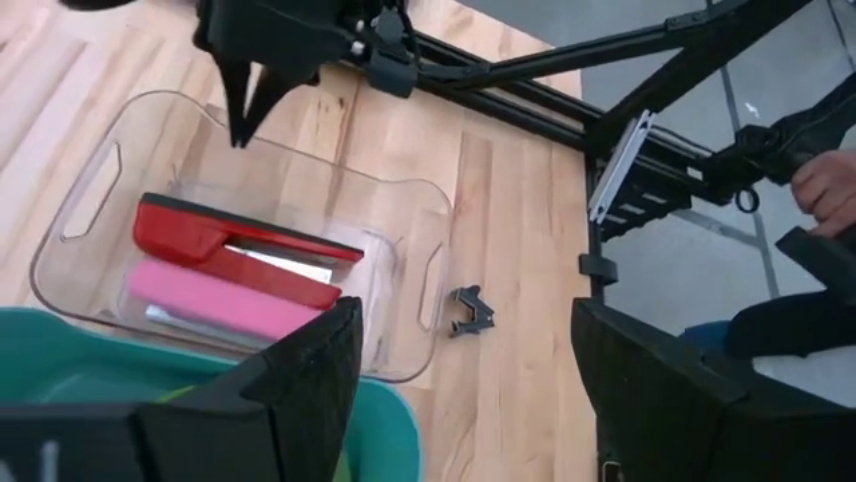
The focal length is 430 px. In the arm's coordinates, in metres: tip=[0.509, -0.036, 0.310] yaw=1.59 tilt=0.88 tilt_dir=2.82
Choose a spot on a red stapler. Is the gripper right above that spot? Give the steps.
Red stapler: pixel (203, 238)
Where the gripper would land: (308, 419)
Gap right in the image ≈ -0.103 m
Gap up in the image ≈ 0.122 m
Image right, in the arm's axes = (cos(yaw), sin(yaw)) = (cos(1.59), sin(1.59)) = (-0.019, 1.000)
Image up, in the arm's axes = (-sin(yaw), cos(yaw)) = (-1.000, -0.019)
Move = gap right * image right + gap up * image up = -0.103 * (-0.019, 1.000) + 0.122 * (-1.000, -0.019) = (-0.120, -0.105) m
Target = tip + move = (0.509, -0.036) + (-0.120, -0.105) = (0.389, -0.141) m
Distance to move = sqrt((-0.120)^2 + (-0.105)^2) = 0.159 m
Lined up (within 0.02 m)? 0.159 >= 0.02, so no
